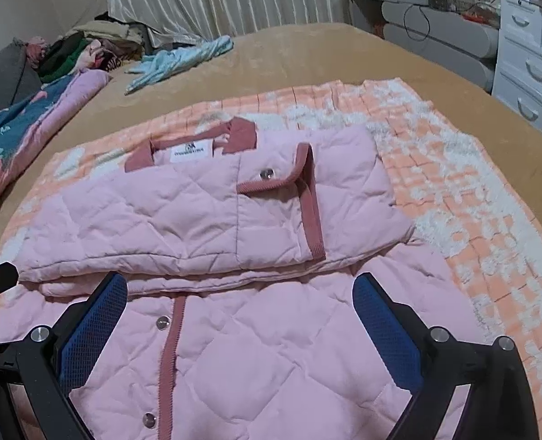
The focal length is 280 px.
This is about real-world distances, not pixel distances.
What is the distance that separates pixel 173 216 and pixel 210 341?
0.134 metres

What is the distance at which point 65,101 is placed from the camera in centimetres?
88.3

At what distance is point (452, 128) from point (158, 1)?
8.659 ft

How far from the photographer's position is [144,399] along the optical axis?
181 mm

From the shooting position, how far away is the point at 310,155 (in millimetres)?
310

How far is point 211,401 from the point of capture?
0.180 m

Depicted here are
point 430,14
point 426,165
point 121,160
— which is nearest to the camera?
point 426,165

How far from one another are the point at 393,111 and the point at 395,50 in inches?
21.88

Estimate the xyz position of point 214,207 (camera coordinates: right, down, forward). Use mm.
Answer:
(-57, -13, 280)

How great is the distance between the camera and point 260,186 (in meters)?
0.285

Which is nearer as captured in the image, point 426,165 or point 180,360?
point 180,360

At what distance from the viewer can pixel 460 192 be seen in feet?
1.035

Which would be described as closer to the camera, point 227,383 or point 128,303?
point 227,383

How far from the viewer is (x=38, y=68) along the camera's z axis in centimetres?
130.1

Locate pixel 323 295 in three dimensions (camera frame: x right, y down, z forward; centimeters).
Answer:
(4.8, 6.8, 24.4)

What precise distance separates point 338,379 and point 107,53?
2319 millimetres

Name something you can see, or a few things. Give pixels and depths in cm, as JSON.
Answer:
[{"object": "snap buttons", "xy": [161, 324], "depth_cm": 24.1}, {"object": "collar", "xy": [242, 134], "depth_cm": 42.9}]

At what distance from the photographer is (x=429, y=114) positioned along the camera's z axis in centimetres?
44.9
